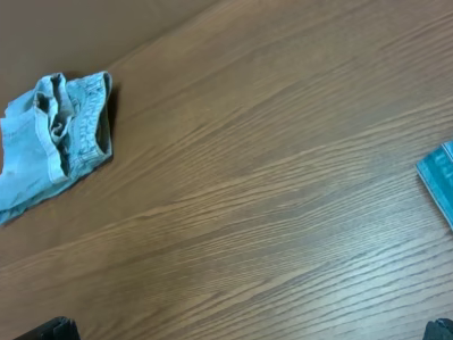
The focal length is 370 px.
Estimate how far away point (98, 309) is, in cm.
60.2
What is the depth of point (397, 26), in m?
0.531
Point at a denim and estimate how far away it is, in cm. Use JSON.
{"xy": [55, 124], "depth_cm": 70.0}
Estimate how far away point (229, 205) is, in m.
0.558
